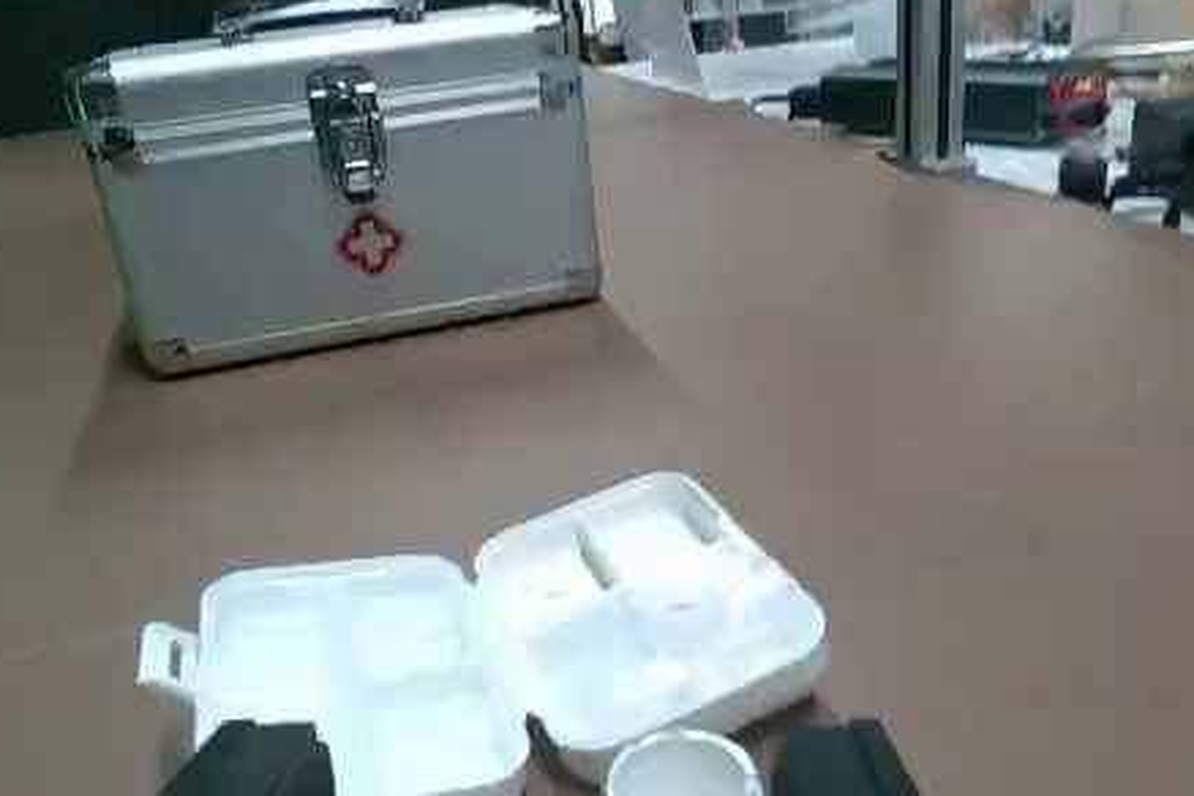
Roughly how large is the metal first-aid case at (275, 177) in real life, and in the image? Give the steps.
Real size ≈ 24.3 cm
Opposite edges: (106, 209), (586, 121)
Size in the image = √((586 - 106)² + (209 - 121)²) = 488 px
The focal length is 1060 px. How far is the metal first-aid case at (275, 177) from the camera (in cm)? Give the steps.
Distance from the camera = focal length · real size / size in the image = 1060 · 24.3 / 488 = 52.8 cm
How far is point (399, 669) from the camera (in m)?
0.281
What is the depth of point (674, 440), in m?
0.428
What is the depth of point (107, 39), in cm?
167.5
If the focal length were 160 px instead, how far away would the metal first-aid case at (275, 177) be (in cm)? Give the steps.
Distance from the camera = focal length · real size / size in the image = 160 · 24.3 / 488 = 8.0 cm
